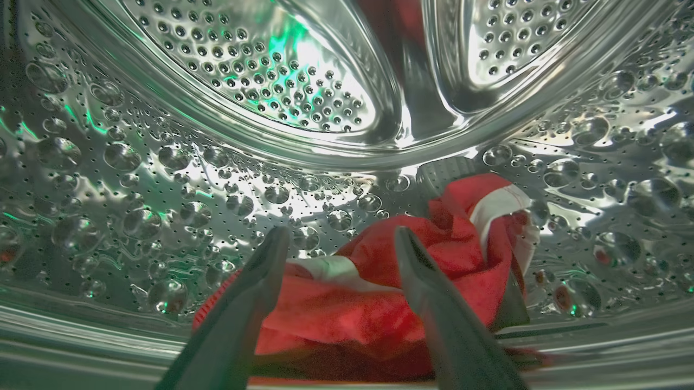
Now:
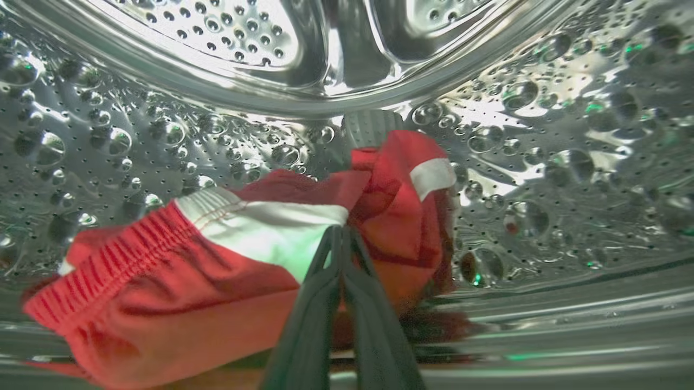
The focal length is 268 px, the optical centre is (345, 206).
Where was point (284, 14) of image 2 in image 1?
[362, 91]
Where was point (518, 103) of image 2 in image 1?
[588, 138]
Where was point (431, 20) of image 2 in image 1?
[491, 75]
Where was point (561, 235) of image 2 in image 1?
[656, 262]
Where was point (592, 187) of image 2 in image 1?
[680, 213]
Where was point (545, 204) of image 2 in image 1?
[633, 233]
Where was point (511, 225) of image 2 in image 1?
[601, 254]
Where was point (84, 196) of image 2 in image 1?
[226, 249]
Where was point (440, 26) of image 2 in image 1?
[500, 78]
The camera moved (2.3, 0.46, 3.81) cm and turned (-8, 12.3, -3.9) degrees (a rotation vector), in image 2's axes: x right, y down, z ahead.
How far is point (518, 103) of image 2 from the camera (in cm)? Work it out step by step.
In image 1: (588, 138)
Lens distortion: too large to triangulate
Depth by eye ≈ 20.3 cm
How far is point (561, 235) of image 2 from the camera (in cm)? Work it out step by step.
In image 1: (656, 262)
Lens distortion: too large to triangulate
Depth by eye ≈ 15.4 cm
